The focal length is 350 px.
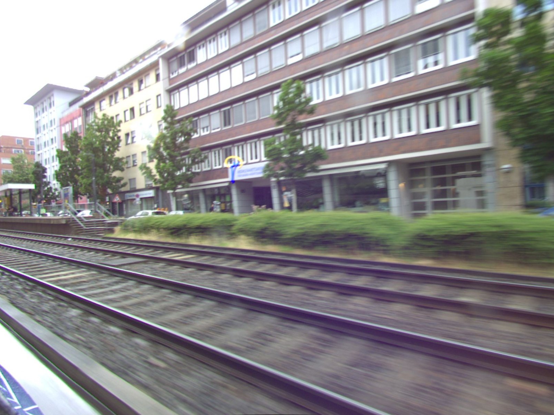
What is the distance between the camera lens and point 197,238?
44.1 ft

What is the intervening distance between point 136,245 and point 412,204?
15.9 meters

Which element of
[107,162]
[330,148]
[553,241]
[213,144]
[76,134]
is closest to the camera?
[553,241]

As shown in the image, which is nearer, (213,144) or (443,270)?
(443,270)

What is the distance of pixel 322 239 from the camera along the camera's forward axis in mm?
9653

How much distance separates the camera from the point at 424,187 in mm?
20823

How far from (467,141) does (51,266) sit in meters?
18.5

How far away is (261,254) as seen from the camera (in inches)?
400

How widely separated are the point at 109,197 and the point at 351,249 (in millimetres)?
36103

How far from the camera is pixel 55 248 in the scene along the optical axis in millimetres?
14599

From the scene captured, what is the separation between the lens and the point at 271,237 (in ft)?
36.2

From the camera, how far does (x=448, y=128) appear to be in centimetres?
1804

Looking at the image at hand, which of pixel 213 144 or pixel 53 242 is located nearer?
pixel 53 242

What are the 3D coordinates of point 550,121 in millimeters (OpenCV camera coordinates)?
(9174, -2790, 11579)

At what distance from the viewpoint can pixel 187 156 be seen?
95.7ft

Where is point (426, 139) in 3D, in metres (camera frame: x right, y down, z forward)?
(8.11, -3.61, 18.80)

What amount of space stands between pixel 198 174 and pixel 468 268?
2594cm

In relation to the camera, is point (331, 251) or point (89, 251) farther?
point (89, 251)

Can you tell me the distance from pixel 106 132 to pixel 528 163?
39.3 m

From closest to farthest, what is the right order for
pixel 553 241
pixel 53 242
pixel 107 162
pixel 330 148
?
pixel 553 241 < pixel 53 242 < pixel 330 148 < pixel 107 162

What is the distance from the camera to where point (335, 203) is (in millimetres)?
22844

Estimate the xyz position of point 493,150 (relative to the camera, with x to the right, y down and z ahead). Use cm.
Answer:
(1034, -266, 1653)

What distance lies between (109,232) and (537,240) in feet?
58.0
